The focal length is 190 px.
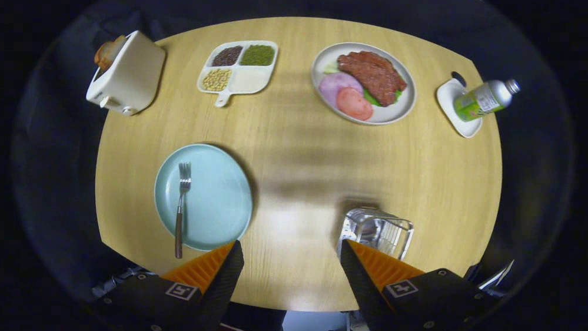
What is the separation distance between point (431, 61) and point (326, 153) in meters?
0.421

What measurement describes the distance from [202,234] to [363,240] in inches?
11.14

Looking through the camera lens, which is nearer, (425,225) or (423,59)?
(425,225)

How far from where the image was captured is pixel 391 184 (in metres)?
0.302

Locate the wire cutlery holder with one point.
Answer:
[378,232]

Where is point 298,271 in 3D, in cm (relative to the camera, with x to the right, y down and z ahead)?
(0.9, 21.5, 29.5)

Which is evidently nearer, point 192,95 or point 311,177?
point 311,177

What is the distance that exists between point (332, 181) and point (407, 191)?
140 millimetres

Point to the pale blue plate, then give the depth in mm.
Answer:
[216,198], 311 mm

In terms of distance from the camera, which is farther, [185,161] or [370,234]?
[185,161]

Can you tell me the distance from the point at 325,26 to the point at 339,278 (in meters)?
0.638

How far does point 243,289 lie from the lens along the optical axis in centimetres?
29.5

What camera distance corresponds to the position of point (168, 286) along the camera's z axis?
0.060 meters

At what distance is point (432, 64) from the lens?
0.329m

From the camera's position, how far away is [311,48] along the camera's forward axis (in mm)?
346

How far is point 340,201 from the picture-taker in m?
0.304

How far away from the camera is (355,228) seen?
23.4 centimetres

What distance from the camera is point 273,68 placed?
0.343 metres

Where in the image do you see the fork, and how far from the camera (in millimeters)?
[181, 206], 309 millimeters

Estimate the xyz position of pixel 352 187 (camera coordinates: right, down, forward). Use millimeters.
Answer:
(96, 41, 306)
